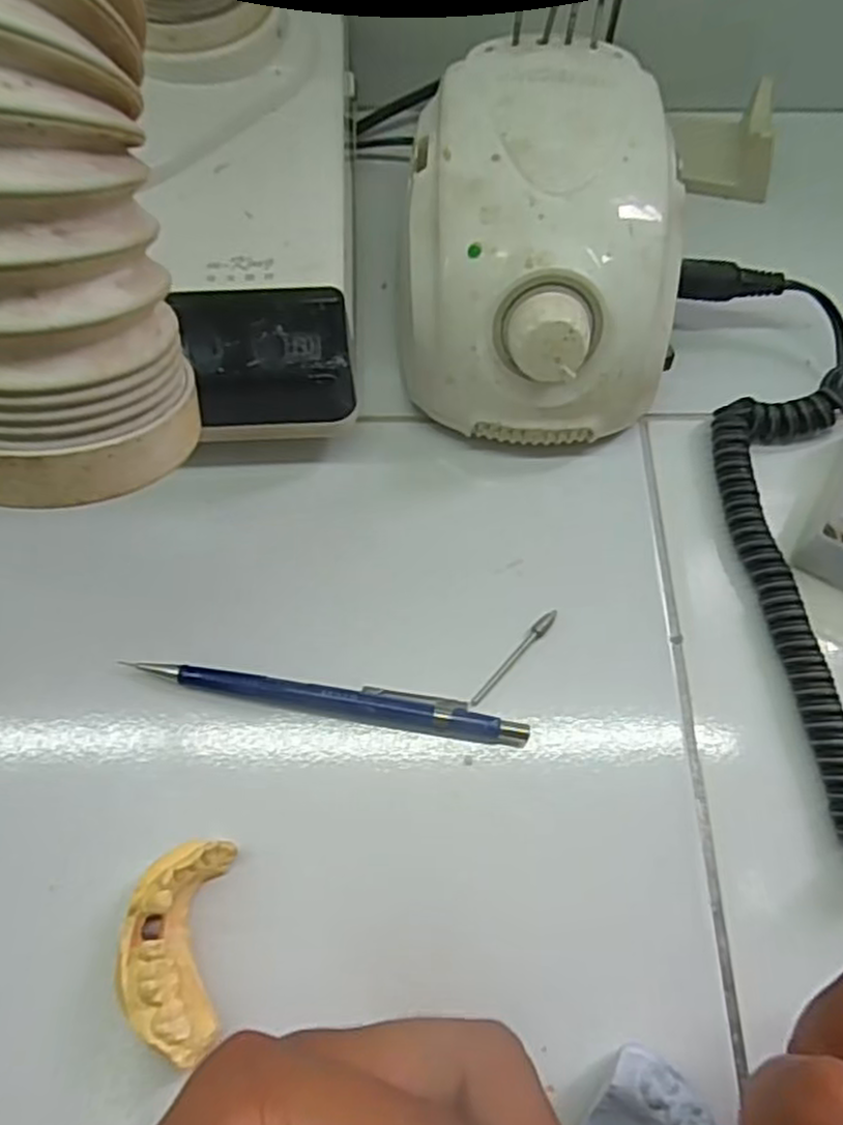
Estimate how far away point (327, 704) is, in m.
0.25
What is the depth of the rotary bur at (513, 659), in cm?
26.7
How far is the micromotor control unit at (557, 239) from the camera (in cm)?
29.2
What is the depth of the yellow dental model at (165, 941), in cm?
22.0
